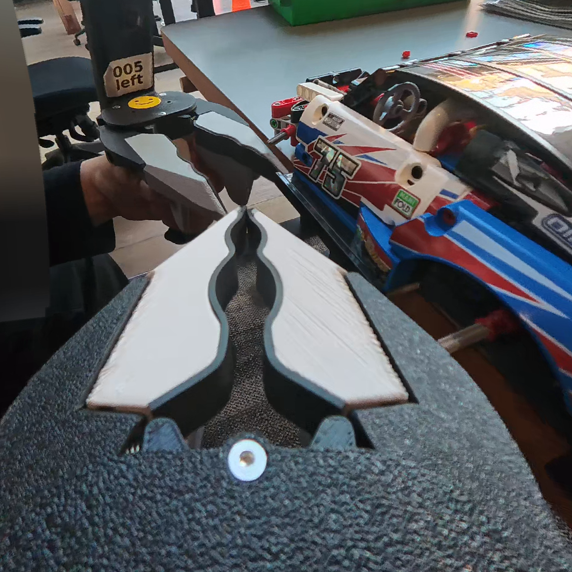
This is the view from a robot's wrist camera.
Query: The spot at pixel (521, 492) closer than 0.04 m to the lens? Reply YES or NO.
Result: NO
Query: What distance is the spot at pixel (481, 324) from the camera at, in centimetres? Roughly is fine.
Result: I'd estimate 11 cm.
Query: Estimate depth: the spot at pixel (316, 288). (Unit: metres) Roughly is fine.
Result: Depth: 0.09 m.
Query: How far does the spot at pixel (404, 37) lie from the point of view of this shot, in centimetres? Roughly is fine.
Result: Around 37 cm.
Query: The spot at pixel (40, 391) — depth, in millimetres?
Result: 63 mm or so.
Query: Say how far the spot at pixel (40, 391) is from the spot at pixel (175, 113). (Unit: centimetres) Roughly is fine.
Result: Best guess: 22 cm.
